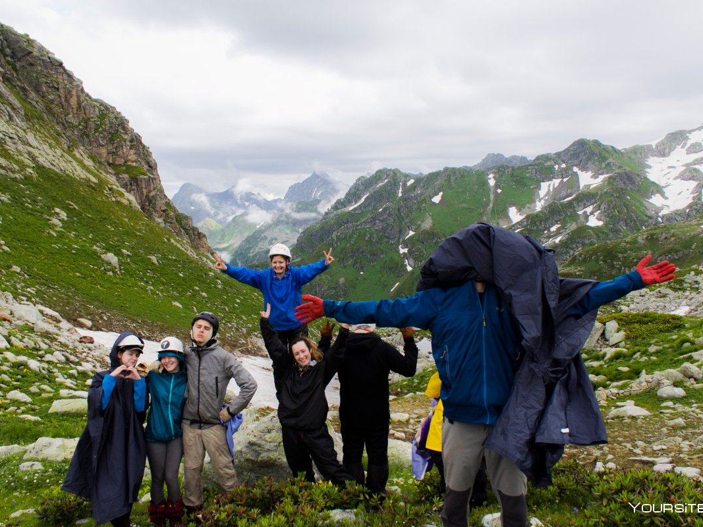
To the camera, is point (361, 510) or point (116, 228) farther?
point (116, 228)

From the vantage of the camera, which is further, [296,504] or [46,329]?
[46,329]

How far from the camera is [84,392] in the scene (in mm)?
13612

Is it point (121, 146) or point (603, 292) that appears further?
point (121, 146)

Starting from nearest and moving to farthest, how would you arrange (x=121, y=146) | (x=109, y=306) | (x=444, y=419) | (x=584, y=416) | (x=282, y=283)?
(x=584, y=416)
(x=444, y=419)
(x=282, y=283)
(x=109, y=306)
(x=121, y=146)

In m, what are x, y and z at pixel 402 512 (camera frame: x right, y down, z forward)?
(0.72, 3.54, 5.92)

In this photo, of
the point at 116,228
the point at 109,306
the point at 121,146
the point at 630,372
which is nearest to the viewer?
the point at 630,372

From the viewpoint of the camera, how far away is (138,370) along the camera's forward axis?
767 centimetres

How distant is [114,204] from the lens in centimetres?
4838

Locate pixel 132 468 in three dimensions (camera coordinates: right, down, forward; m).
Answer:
(-3.55, 3.32, 6.66)

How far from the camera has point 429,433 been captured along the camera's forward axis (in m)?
7.50

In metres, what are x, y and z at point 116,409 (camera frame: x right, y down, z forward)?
(-3.83, 2.38, 6.68)

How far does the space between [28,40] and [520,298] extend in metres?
76.8

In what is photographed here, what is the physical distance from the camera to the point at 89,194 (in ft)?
148

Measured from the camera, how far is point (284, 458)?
8728 mm

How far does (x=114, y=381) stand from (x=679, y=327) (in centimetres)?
2291

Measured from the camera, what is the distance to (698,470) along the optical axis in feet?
26.0

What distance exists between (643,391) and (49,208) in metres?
43.7

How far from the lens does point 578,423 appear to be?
4634mm

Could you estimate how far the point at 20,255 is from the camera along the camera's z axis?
25.6 metres

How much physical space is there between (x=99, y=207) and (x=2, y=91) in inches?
734

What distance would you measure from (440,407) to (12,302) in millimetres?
20007

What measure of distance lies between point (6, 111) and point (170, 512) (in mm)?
54697
